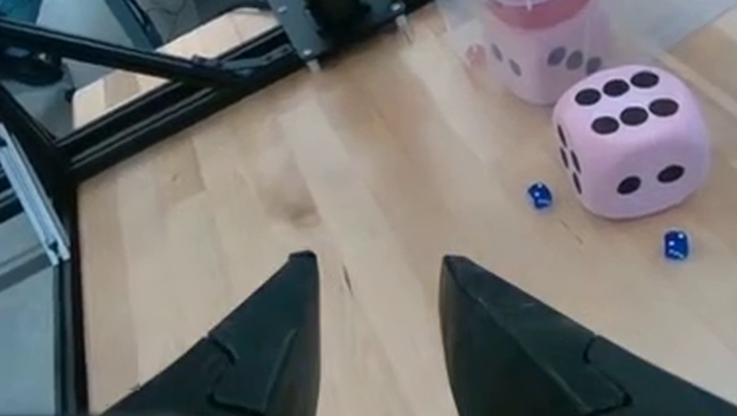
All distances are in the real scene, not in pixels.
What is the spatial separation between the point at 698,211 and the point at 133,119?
0.567m

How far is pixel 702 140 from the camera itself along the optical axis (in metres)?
0.423

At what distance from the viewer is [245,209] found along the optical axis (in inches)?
23.32

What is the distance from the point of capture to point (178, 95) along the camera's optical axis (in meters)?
0.710

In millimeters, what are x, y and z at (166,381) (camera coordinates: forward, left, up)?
(64, 20, -17)

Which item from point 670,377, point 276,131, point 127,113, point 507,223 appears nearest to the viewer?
point 670,377

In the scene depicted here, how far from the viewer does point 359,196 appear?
56.0 centimetres

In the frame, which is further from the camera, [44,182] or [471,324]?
[44,182]

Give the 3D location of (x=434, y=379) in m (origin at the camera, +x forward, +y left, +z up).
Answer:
(0.440, -0.043, -0.114)

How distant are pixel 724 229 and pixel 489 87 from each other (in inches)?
9.19

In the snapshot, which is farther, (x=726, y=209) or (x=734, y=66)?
(x=734, y=66)

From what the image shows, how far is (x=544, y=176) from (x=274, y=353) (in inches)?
18.61

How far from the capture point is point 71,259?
2.031 feet

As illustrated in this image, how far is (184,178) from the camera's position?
2.119 feet

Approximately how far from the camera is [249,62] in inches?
27.32

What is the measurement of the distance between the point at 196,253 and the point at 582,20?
37.9 centimetres

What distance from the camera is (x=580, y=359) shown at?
0.071m

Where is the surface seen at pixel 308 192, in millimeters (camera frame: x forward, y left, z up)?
(582, 56, 15)

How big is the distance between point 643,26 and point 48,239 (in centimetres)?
57.9

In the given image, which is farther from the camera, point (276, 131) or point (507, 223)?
point (276, 131)

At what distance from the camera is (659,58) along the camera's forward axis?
558 millimetres

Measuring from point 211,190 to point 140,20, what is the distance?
1469 mm

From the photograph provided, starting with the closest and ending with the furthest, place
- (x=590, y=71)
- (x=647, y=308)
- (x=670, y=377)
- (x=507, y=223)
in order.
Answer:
1. (x=670, y=377)
2. (x=647, y=308)
3. (x=507, y=223)
4. (x=590, y=71)
